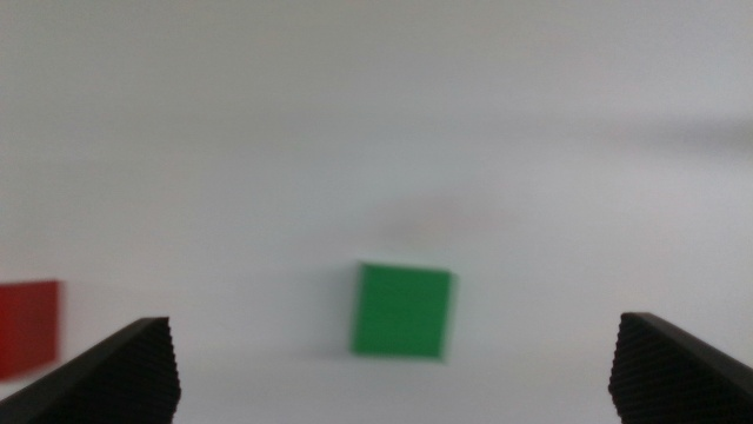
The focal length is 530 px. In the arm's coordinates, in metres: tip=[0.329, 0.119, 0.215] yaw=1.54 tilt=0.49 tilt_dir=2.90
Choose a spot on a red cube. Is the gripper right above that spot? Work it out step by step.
Red cube: at (30, 299)
Spot straight below the gripper: (354, 315)
Error right in the picture ~ -0.173 m
Error up in the picture ~ 0.008 m
Picture right, in the arm's axes = (cos(yaw), sin(yaw)) = (cos(1.54), sin(1.54)) = (0.031, 1.000)
Picture up, in the arm's axes = (-sin(yaw), cos(yaw)) = (-1.000, 0.031)
Move = error right * picture right + error up * picture up = -0.173 * (0.031, 1.000) + 0.008 * (-1.000, 0.031) = (-0.013, -0.173) m
Goal = tip + move = (0.329, 0.119) + (-0.013, -0.173) = (0.316, -0.054) m
Distance to move = sqrt((-0.013)**2 + (-0.173)**2) = 0.173 m
Lined up (within 0.02 m)? 0.173 >= 0.02, so no
